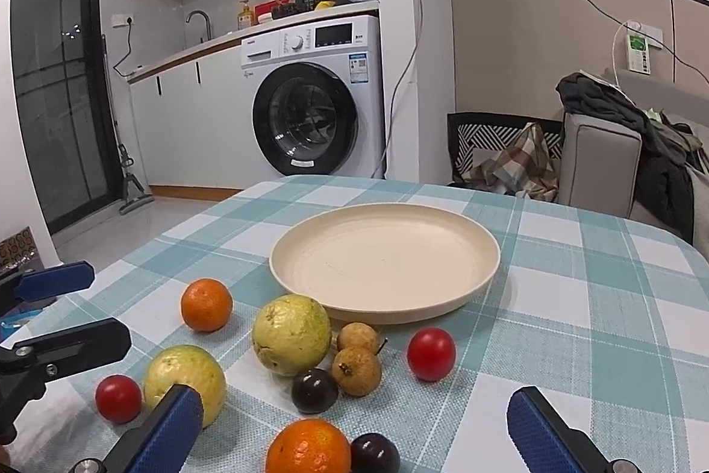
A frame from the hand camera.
Side to side, the width of the dark plum near (x=314, y=390) is about 1.0 inches.
Between the checked tablecloth near (x=609, y=330) and the dark plum near (x=314, y=390), the one that comes first in depth is the dark plum.
